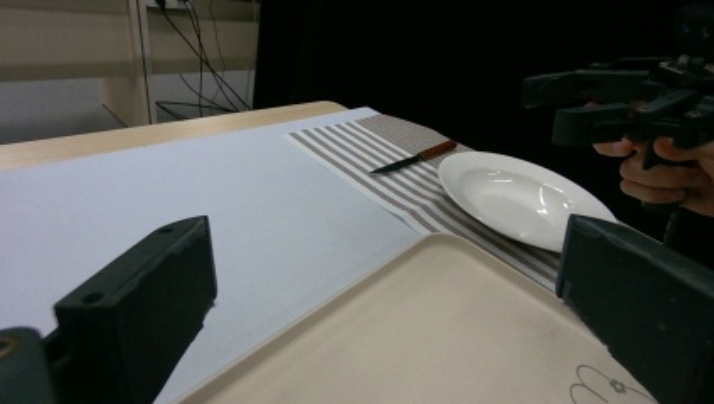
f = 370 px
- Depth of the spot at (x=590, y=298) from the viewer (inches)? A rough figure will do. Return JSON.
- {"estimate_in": 3}
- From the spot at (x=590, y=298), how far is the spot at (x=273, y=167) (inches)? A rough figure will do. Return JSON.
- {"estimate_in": 16}
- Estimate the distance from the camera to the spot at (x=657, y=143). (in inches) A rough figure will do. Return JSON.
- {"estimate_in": 9}
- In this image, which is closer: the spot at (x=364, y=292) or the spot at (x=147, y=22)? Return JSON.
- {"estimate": "spot at (x=364, y=292)"}
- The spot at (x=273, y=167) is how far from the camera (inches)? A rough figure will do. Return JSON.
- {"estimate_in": 18}
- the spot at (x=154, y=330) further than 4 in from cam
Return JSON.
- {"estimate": false}
